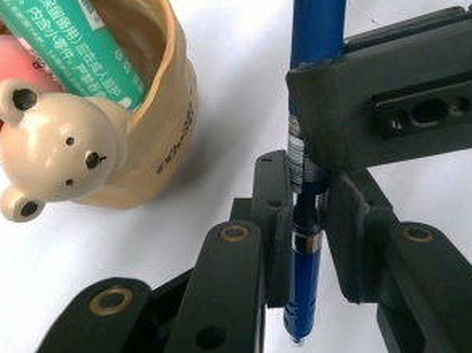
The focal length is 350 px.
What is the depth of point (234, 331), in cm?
5.1
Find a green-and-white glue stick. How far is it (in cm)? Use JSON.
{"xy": [47, 15], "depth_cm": 10.0}
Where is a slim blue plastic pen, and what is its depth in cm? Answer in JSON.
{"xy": [322, 18], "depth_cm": 6.8}
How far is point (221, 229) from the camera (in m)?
0.08
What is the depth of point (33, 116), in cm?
7.9
